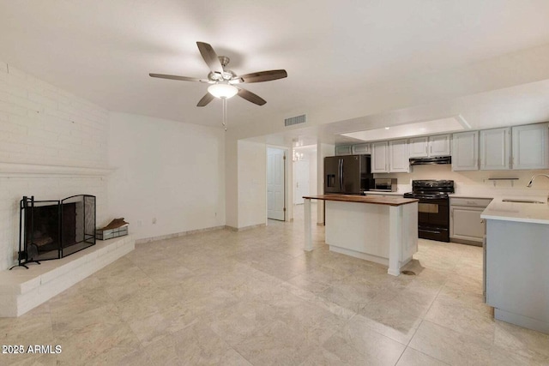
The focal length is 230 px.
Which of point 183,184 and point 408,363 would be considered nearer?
point 408,363

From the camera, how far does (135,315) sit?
2170 millimetres

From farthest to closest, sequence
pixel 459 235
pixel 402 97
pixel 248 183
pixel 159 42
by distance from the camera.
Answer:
pixel 248 183 → pixel 459 235 → pixel 402 97 → pixel 159 42

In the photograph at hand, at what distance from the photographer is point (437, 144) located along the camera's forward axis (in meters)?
4.85

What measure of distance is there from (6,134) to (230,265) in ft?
10.0

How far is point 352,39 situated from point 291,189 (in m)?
4.99

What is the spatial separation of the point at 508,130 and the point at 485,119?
903 mm

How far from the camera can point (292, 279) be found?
2912mm

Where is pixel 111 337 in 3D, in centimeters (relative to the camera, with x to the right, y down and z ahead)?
(-132, 124, 188)

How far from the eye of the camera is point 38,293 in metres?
2.36

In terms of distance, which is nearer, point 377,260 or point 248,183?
point 377,260

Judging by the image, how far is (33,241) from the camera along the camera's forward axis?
9.05 feet

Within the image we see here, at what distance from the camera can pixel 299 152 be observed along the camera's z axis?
980cm

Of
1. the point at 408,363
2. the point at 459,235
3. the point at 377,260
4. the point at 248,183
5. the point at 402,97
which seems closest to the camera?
the point at 408,363

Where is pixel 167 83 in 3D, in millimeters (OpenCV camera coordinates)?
(-1405, -1309, 3068)

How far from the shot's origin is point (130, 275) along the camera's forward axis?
3.06 m

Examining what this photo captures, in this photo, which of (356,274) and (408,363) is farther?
(356,274)

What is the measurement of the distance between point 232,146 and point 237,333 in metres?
4.36

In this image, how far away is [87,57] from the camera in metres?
2.41

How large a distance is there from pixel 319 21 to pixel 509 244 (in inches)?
100

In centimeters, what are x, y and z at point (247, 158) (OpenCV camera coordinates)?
(-67, -62, 578)

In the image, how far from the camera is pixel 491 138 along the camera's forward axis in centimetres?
428

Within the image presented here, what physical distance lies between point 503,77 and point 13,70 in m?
5.28
